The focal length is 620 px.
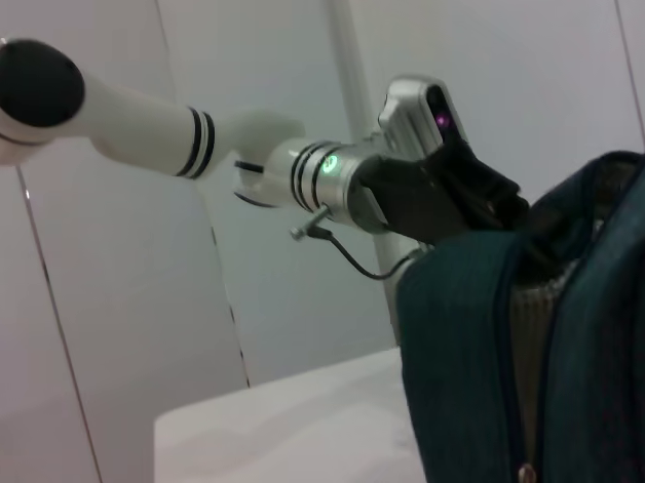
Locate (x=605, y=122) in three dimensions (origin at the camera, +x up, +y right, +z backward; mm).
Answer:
(133, 315, -696)

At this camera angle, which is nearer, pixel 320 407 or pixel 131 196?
pixel 320 407

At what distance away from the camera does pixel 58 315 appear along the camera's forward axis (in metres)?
1.390

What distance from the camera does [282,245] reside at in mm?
1444

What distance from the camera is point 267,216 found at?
143.8cm

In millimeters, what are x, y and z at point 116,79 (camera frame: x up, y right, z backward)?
(363, -460, -1409)

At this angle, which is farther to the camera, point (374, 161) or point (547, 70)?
point (547, 70)

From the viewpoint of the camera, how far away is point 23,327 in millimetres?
1372

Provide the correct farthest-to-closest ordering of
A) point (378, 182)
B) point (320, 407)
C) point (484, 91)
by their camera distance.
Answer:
point (484, 91) → point (320, 407) → point (378, 182)

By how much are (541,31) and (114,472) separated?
125.2 centimetres

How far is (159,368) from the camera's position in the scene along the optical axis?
1.431 meters

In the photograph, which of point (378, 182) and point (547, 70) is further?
point (547, 70)

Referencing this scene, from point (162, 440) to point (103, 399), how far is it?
874 millimetres

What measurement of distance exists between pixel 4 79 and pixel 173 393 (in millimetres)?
1151

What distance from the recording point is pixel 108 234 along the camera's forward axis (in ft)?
4.640

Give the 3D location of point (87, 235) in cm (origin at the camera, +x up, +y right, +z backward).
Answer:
(1.4, -52.4, -140.7)

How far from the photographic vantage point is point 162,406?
1434 mm

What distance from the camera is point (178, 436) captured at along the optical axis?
0.620 meters

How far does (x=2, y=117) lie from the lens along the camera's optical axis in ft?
1.300

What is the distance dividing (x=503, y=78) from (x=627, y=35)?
21.4cm

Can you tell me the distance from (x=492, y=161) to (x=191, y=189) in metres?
0.756

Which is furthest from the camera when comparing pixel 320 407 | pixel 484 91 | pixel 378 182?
pixel 484 91

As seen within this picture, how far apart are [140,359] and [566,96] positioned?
1.072 m
